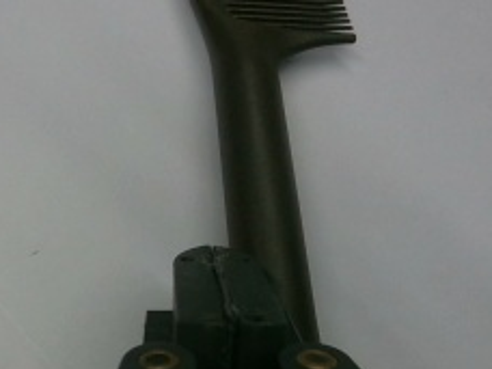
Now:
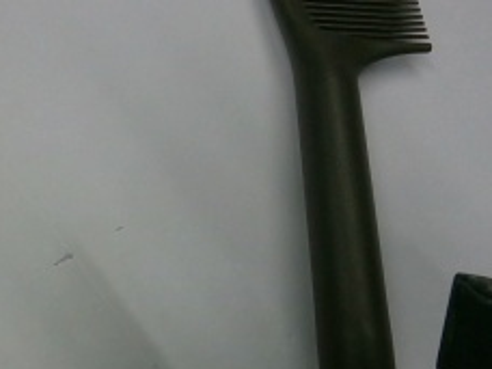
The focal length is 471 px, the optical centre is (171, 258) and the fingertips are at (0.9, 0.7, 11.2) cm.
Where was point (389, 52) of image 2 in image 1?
[312, 43]
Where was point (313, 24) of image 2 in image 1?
[232, 15]
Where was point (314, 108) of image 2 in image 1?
[235, 101]
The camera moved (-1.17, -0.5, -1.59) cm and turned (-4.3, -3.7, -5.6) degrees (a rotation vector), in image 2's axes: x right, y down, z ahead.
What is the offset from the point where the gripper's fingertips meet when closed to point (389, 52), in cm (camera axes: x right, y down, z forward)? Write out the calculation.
Match in image 1: (312, 43)
Lens distortion: small
Without the rotation = (312, 43) rotated by (4.3, 3.7, 5.6) degrees = (375, 10)
Shift in y = 10 - 52 = -42 px
Pixels from centre = 10 - 258 = -248 px
Depth = (focal length * move down - pixels from centre * move ahead) / shift = (471 * (-0.5) - (-248) * (-1.59)) / (-42) = (-235.5 - 394.32) / (-42) = -629.82 / (-42) = 15.0 cm
Right of the camera = (x - centre x) * depth / focal length = (389 - 171) * 15.0 / 471 = 6.9 cm
Down from the camera = (y - centre y) * depth / focal length = (52 - 258) * 15.0 / 471 = -6.6 cm
Offset = (right, down, depth) - fingertips = (6.9, -6.6, 15.0) - (0.9, 0.7, 11.2) = (6.0, -7.3, 3.8) cm
Is that point where the fingertips would close? no
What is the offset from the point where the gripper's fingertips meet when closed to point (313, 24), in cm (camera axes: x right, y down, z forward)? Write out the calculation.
Match in image 1: (232, 15)
Lens distortion: small
Without the rotation = (232, 15) rotated by (4.3, 3.7, 5.6) degrees = (293, -26)
Shift in y = -26 - 24 = -50 px
Pixels from centre = -26 - 258 = -284 px
Depth = (focal length * move down - pixels from centre * move ahead) / shift = (471 * (-0.5) - (-284) * (-1.59)) / (-50) = (-235.5 - 451.56) / (-50) = -687.06 / (-50) = 13.7 cm
Right of the camera = (x - centre x) * depth / focal length = (313 - 171) * 13.7 / 471 = 4.1 cm
Down from the camera = (y - centre y) * depth / focal length = (24 - 258) * 13.7 / 471 = -6.8 cm
Offset = (right, down, depth) - fingertips = (4.1, -6.8, 13.7) - (0.9, 0.7, 11.2) = (3.2, -7.5, 2.5) cm
Is that point where the fingertips would close? no
